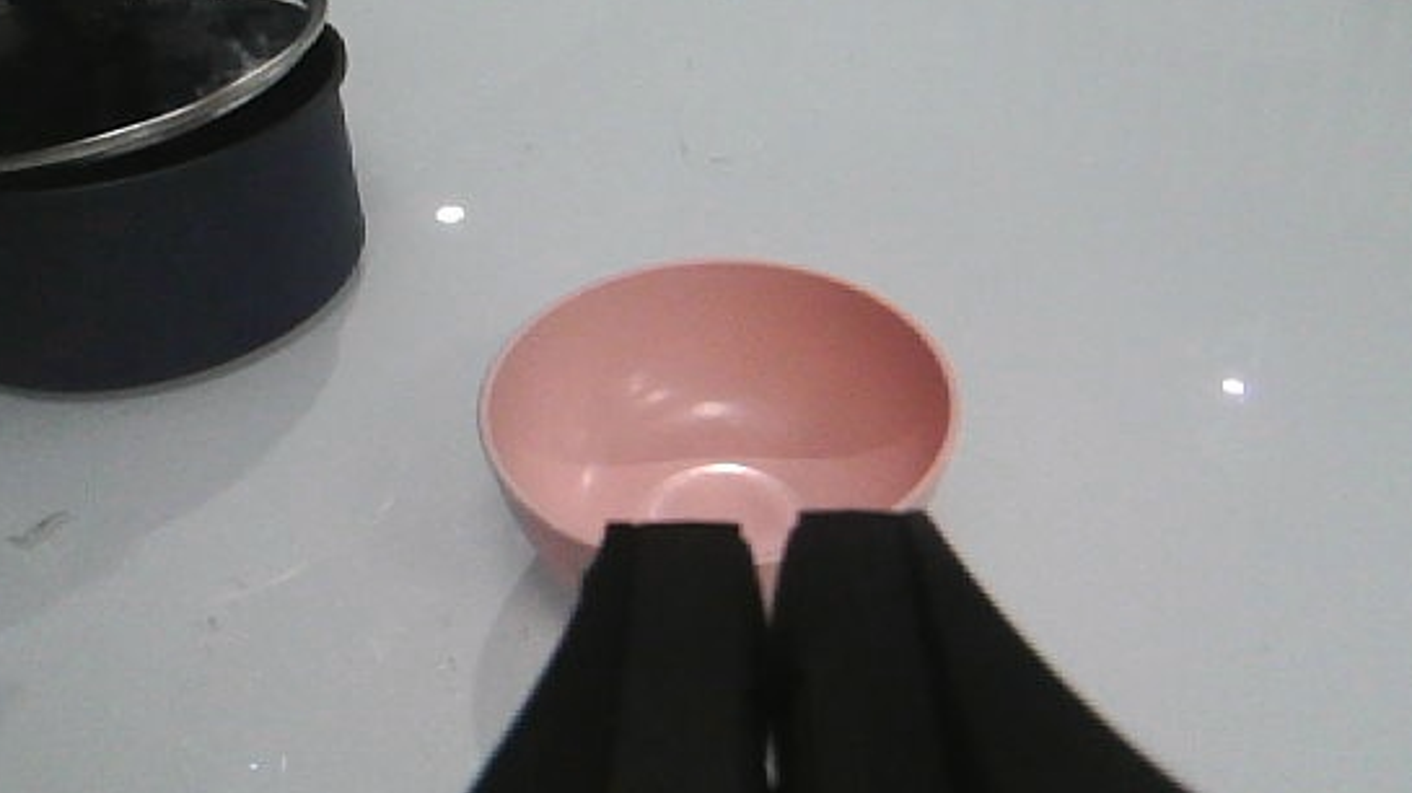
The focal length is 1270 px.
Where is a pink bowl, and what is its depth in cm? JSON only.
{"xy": [750, 392], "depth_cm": 42.2}
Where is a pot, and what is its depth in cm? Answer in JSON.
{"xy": [128, 231], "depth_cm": 41.2}
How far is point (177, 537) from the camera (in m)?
0.394
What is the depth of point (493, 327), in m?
0.485
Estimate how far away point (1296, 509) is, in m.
0.407
